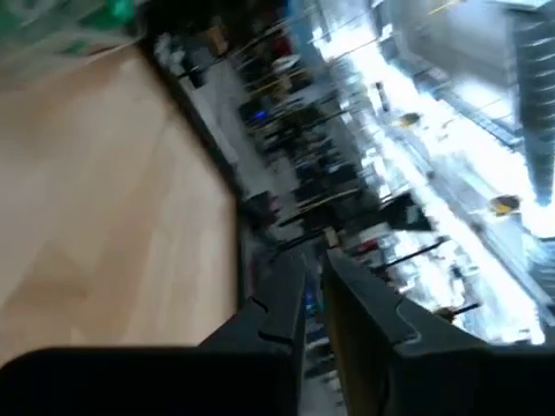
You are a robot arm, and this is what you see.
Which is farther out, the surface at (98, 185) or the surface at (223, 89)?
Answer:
surface at (223, 89)
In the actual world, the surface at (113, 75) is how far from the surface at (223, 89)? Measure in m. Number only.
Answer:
4.32
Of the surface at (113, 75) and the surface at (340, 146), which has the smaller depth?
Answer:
surface at (113, 75)
